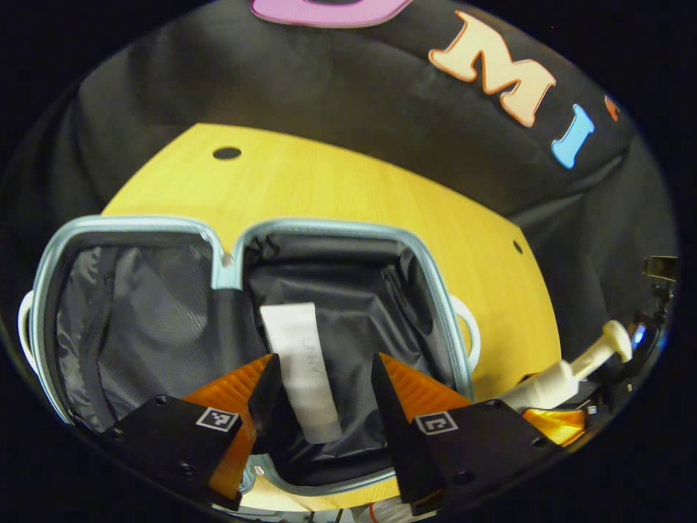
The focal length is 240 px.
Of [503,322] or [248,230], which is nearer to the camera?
[248,230]

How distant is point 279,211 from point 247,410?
1.055 ft

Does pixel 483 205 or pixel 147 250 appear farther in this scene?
pixel 483 205

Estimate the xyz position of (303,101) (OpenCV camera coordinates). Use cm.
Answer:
(-8.6, -38.6, 37.5)

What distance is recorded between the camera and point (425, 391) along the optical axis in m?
0.089

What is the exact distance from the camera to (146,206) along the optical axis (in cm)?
24.5

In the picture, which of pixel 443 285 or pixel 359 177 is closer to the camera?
pixel 443 285

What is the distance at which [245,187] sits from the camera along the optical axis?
0.343m

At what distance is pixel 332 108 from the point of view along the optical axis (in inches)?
15.67

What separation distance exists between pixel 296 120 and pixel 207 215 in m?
0.325

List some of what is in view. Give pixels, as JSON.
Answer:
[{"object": "pump bottle", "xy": [568, 370]}]

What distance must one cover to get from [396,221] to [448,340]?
0.278m

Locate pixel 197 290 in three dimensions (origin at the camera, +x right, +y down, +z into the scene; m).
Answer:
(-0.137, 0.030, 0.178)

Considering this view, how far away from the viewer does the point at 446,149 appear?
486 mm

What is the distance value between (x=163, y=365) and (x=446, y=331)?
0.293m

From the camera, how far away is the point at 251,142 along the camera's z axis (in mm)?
419

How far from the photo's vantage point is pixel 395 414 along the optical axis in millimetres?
73

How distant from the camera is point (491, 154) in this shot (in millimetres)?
481
